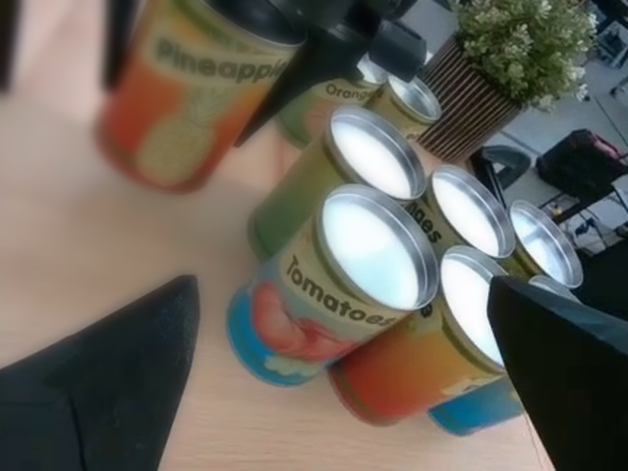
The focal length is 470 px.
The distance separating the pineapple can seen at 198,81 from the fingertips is 13.4 cm.
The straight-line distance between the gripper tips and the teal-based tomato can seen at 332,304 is 10.4 cm.
